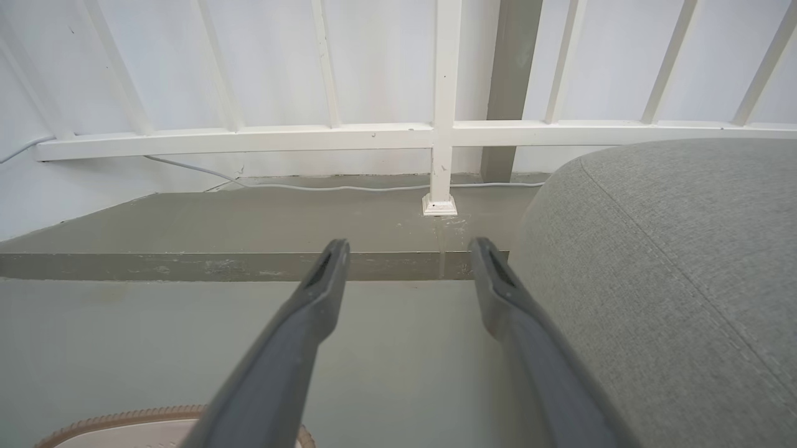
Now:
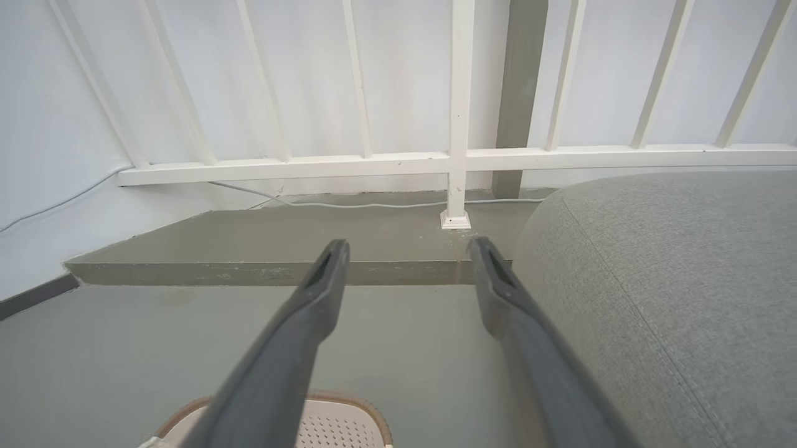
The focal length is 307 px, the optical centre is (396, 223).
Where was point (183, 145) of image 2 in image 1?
[118, 114]
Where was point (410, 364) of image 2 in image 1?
[381, 378]
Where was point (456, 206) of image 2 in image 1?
[440, 188]
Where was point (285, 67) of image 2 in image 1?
[241, 23]
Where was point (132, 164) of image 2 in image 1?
[53, 135]
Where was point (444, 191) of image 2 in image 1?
[428, 175]
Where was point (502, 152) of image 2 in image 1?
[495, 124]
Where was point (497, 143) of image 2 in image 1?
[487, 117]
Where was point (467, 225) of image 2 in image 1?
[453, 211]
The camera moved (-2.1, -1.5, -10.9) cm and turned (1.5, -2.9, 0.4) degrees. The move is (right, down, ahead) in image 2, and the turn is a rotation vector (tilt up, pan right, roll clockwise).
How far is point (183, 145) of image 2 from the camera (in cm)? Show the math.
Same point in image 1: (118, 114)
Lens distortion: too large to triangulate
Depth ≈ 82.9 cm
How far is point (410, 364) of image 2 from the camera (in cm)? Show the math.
Same point in image 1: (381, 378)
Lens distortion: small
Corrected for the turn = (381, 378) rotated by (-1.5, 2.9, -0.4) degrees = (398, 388)
Parallax in y = 388 - 364 = 24 px
Pixels from centre = 388 - 223 = 165 px
Depth = (focal length * move down - pixels from centre * move ahead) / parallax = (307 * (-1.5) - 165 * (-10.9)) / 24 = (-460.5 - (-1798.5)) / 24 = 1338 / 24 = 55.8 cm
